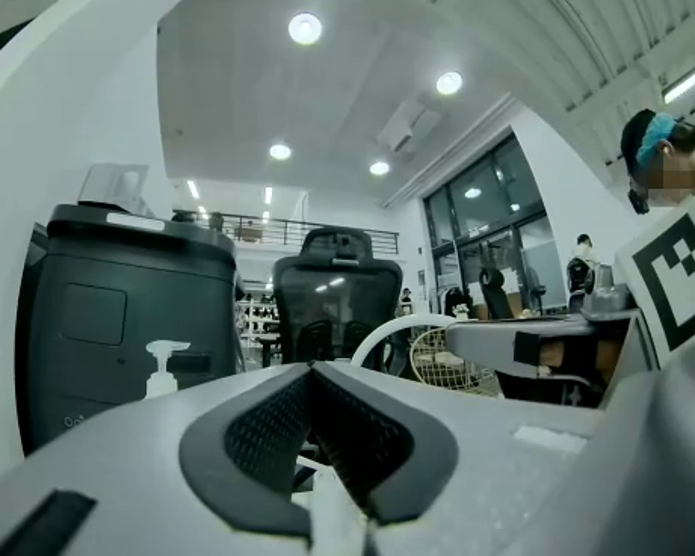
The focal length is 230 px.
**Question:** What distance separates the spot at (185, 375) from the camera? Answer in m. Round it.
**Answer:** 0.4 m

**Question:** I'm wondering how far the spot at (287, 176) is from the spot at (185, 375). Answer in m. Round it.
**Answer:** 6.4 m

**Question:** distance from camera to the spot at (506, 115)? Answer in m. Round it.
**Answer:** 3.9 m

